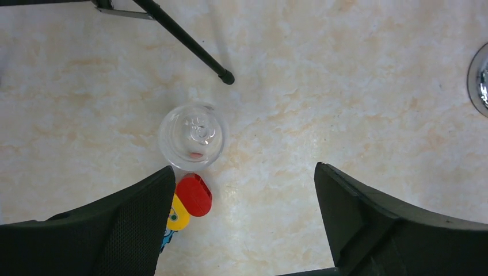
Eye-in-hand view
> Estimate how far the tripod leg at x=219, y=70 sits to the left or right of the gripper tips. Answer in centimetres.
4.1 centimetres to the left.
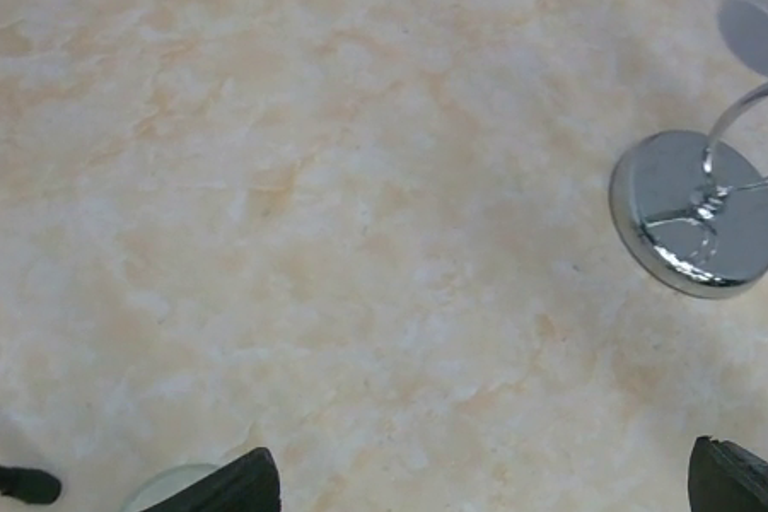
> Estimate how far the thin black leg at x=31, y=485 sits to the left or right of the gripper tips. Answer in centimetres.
23.7 centimetres to the left.
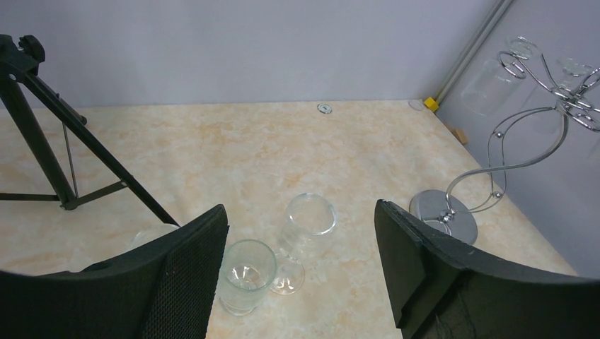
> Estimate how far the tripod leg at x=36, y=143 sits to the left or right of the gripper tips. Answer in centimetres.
31.6 centimetres to the left.
